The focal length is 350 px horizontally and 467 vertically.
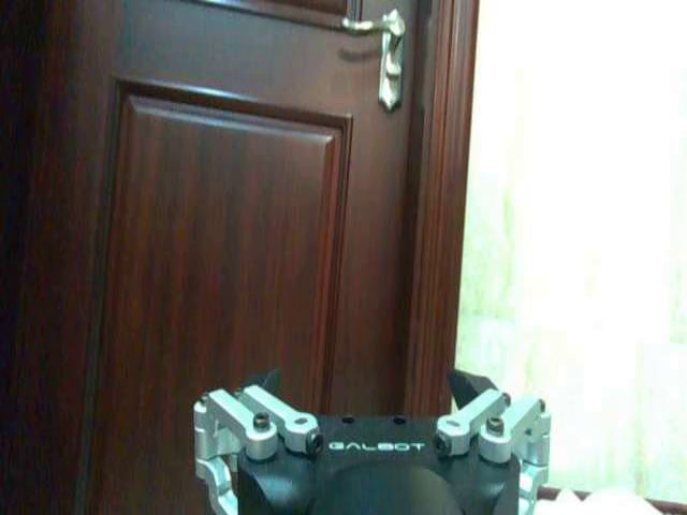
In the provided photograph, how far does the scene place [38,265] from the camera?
59.0 centimetres

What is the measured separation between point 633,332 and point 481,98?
408 millimetres

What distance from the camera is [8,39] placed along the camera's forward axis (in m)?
0.536

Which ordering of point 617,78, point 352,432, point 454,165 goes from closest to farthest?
point 352,432
point 454,165
point 617,78

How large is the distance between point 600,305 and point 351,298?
435 millimetres

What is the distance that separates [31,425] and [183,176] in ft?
1.326

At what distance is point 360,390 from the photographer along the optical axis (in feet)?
2.136

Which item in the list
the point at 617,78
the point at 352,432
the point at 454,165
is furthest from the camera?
the point at 617,78

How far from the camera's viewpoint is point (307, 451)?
0.428 feet

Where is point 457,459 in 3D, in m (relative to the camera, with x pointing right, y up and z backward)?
(0.039, -0.053, -0.126)

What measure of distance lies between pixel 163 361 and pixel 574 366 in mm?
716

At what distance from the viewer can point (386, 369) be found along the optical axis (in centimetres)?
65.2

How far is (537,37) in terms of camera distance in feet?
1.985

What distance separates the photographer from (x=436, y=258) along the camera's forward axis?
558 mm

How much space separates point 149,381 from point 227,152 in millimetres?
335

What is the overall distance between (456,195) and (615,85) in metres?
0.345

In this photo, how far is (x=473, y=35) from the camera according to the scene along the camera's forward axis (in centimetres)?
57.5

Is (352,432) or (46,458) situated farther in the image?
(46,458)

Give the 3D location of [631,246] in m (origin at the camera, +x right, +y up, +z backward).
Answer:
(0.498, 0.023, -0.615)

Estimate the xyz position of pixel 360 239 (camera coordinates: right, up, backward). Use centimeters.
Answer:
(1.9, 3.3, -65.8)

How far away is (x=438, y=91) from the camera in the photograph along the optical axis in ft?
1.887

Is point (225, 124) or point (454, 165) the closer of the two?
point (454, 165)

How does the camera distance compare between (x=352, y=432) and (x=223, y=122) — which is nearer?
(x=352, y=432)
